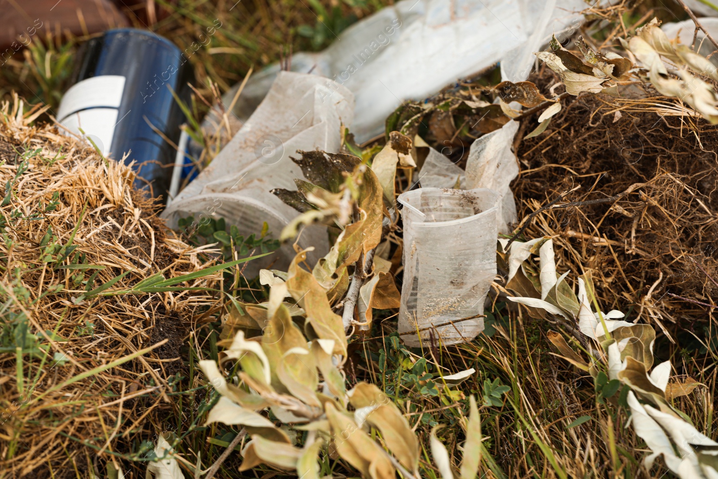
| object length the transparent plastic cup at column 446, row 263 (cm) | 8.3 |
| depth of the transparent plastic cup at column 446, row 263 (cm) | 31.4 |
